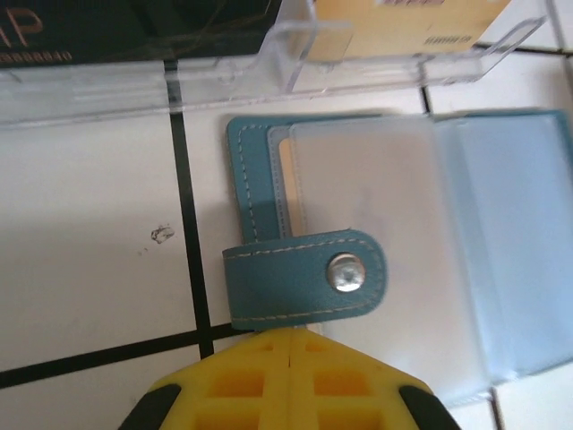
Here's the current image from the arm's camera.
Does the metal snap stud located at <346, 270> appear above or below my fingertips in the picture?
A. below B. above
B. above
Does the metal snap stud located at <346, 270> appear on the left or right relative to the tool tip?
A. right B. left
A. right
